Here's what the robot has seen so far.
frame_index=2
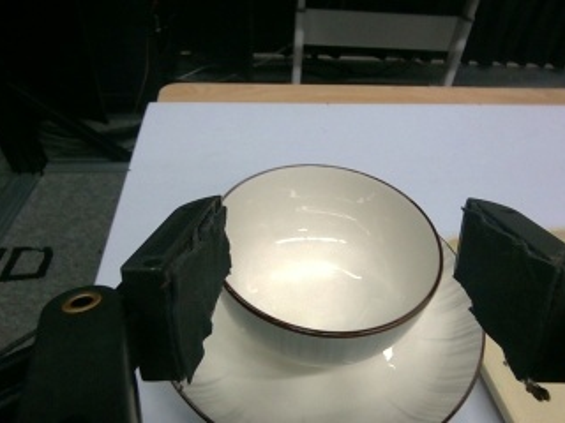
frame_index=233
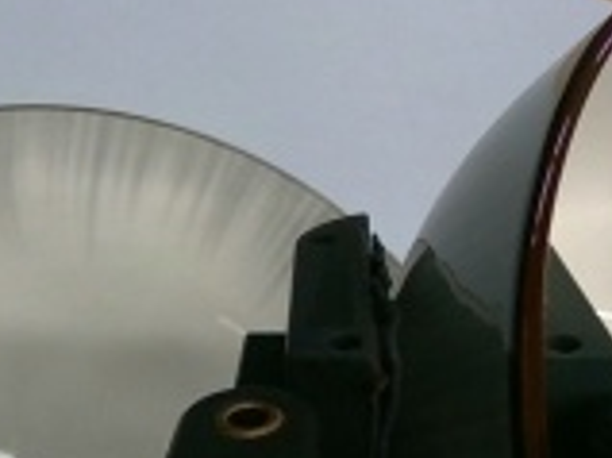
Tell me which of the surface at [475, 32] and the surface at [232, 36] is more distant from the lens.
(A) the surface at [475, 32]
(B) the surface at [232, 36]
A

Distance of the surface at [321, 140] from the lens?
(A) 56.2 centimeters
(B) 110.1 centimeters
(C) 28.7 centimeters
C

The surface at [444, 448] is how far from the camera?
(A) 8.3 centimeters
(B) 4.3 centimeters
A

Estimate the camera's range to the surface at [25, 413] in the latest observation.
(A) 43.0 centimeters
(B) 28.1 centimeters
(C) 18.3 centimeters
C

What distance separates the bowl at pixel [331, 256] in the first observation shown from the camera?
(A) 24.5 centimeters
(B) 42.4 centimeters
A

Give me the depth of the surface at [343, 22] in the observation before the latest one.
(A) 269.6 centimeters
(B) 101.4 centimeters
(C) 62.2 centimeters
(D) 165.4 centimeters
D

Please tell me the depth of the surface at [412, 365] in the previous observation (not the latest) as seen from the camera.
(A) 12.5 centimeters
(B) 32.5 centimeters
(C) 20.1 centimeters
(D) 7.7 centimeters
C

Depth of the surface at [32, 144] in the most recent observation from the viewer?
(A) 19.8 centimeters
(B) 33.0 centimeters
A

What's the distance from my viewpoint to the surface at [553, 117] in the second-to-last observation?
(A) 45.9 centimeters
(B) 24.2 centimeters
A

